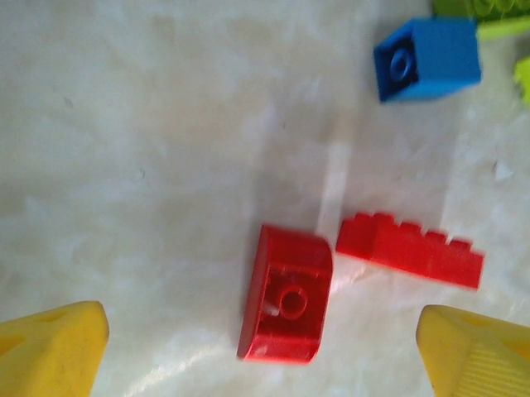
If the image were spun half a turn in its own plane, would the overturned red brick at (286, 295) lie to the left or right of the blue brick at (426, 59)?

right

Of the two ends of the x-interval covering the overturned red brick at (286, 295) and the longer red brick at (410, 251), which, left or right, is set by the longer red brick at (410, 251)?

right

